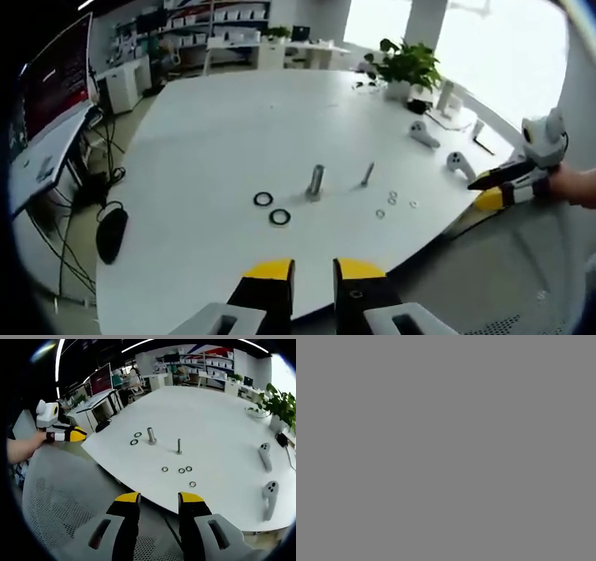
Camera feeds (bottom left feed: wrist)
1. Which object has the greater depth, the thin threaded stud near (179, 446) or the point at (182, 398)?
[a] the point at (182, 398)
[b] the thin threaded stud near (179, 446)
a
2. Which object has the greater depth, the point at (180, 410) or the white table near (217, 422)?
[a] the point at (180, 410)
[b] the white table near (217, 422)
a
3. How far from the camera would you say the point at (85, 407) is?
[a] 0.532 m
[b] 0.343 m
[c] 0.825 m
a
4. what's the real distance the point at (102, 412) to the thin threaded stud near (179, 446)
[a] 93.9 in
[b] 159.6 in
a
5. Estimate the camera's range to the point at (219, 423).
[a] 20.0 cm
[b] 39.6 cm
b
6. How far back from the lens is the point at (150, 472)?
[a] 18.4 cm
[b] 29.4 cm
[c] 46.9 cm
b
